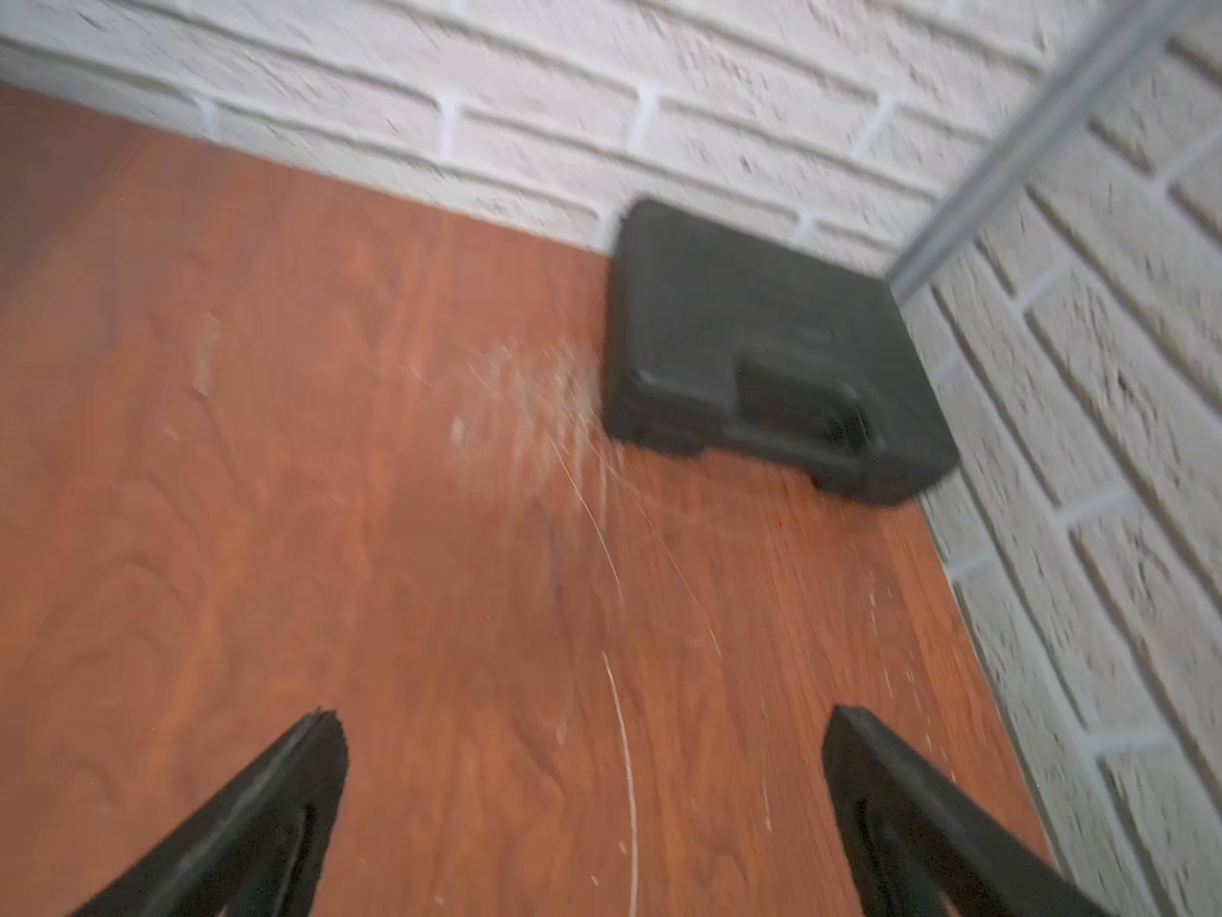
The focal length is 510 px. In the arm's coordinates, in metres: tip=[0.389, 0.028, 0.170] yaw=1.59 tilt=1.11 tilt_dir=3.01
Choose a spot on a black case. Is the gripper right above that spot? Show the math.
Black case: pixel (769, 349)
Spot straight below the gripper: (484, 805)
Gap right in the image ≈ 0.150 m
Gap up in the image ≈ 0.239 m
Image right, in the arm's axes = (cos(yaw), sin(yaw)) = (cos(1.59), sin(1.59)) = (-0.019, 1.000)
Image up, in the arm's axes = (-sin(yaw), cos(yaw)) = (-1.000, -0.019)
Move = gap right × image right + gap up × image up = 0.150 × (-0.019, 1.000) + 0.239 × (-1.000, -0.019) = (-0.242, 0.145) m
New position = tip + move = (0.389, 0.028) + (-0.242, 0.145) = (0.147, 0.173) m
Distance to move = √((-0.242)² + 0.145²) = 0.282 m
Lined up (within 0.02 m)? 0.282 ≥ 0.02, so no
